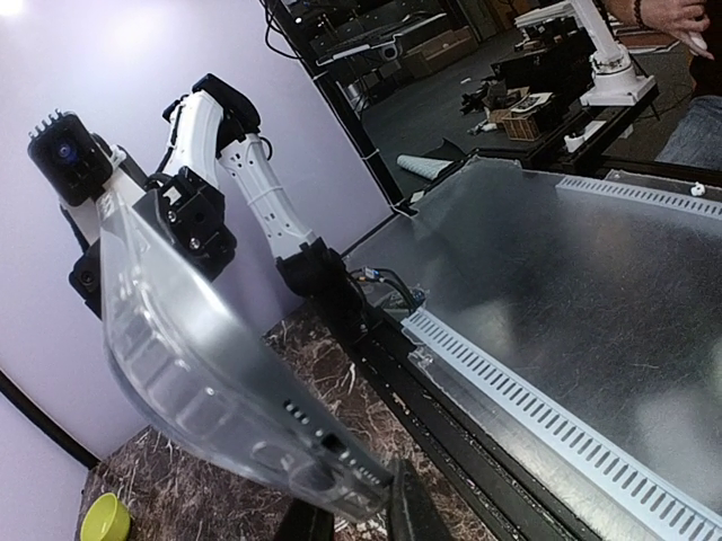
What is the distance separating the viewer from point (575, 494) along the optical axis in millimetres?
245

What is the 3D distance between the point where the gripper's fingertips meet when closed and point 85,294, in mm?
194

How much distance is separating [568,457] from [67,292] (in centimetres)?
89.5

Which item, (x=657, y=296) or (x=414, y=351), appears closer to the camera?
(x=657, y=296)

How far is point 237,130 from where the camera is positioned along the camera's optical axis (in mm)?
511

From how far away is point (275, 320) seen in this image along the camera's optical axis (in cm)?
82.2

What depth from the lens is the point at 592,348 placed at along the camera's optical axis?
0.342 meters

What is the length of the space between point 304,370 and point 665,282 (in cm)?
52.5

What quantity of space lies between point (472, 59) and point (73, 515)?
716.0 cm

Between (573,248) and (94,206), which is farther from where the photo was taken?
(573,248)

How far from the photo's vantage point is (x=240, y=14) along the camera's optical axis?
639mm

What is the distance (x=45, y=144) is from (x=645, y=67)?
417.6 centimetres

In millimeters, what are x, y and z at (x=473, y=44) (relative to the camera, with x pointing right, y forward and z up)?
(2161, 5833, 4029)

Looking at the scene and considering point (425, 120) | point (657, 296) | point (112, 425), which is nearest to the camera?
point (657, 296)

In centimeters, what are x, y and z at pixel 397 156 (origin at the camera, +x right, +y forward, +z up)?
(48.4, 392.7, 121.0)

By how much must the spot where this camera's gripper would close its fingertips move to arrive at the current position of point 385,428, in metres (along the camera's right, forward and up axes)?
(0.037, 0.330, -0.129)

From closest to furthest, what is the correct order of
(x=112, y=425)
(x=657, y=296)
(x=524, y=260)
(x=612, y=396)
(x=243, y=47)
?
1. (x=612, y=396)
2. (x=657, y=296)
3. (x=524, y=260)
4. (x=243, y=47)
5. (x=112, y=425)

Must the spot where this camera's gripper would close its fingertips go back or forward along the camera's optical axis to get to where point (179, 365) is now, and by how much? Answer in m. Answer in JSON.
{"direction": "back", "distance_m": 0.041}

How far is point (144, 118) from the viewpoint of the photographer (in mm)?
640

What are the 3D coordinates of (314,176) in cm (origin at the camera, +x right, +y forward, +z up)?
(-7.8, 79.4, 19.9)

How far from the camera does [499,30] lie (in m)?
5.636

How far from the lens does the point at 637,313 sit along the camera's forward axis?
0.336 meters

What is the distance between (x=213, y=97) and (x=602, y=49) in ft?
2.621

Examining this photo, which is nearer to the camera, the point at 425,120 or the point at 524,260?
the point at 524,260

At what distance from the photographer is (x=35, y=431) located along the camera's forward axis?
664 millimetres

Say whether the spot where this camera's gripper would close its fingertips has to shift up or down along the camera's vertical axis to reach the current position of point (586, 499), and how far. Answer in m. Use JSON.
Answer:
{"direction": "down", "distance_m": 0.131}

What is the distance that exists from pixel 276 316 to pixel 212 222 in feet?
1.964
